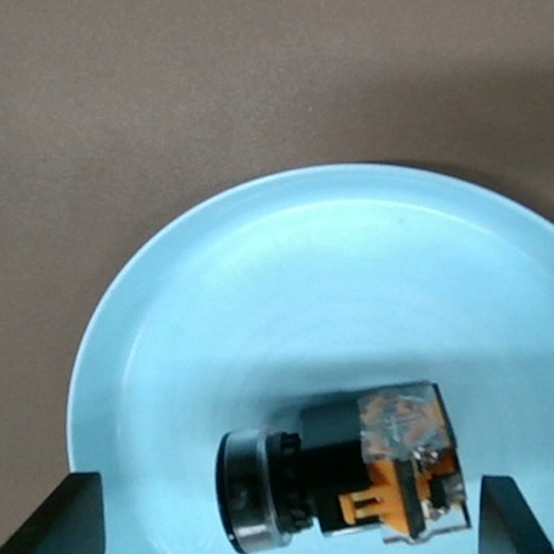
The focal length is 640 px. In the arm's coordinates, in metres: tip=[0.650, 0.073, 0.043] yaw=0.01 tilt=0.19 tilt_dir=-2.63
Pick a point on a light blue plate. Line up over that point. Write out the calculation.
Light blue plate: pixel (294, 262)
Spot straight below the gripper: (299, 492)
Error right in the image ≈ -0.006 m
Error up in the image ≈ 0.058 m
Image right, in the arm's axes = (cos(yaw), sin(yaw)) = (cos(0.01), sin(0.01)) = (1.000, 0.010)
Image up, in the arm's axes = (-sin(yaw), cos(yaw)) = (-0.010, 1.000)
Move = error right * image right + error up * image up = -0.006 * (1.000, 0.010) + 0.058 * (-0.010, 1.000) = (-0.007, 0.058) m
New position = tip + move = (0.650, 0.073) + (-0.007, 0.058) = (0.643, 0.131) m
Length of the move = sqrt((-0.007)^2 + 0.058^2) = 0.058 m
Lined up before the move (within 0.02 m)? 0.058 >= 0.02, so no
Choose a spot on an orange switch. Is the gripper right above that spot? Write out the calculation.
Orange switch: pixel (343, 469)
Spot straight below the gripper: (299, 492)
Error right in the image ≈ 0.012 m
Error up in the image ≈ 0.007 m
Image right, in the arm's axes = (cos(yaw), sin(yaw)) = (cos(0.01), sin(0.01)) = (1.000, 0.010)
Image up, in the arm's axes = (-sin(yaw), cos(yaw)) = (-0.010, 1.000)
Move = error right * image right + error up * image up = 0.012 * (1.000, 0.010) + 0.007 * (-0.010, 1.000) = (0.012, 0.007) m
New position = tip + move = (0.650, 0.073) + (0.012, 0.007) = (0.662, 0.080) m
Length of the move = sqrt(0.012^2 + 0.007^2) = 0.014 m
Lined up (within 0.02 m)? 0.014 < 0.02, so yes
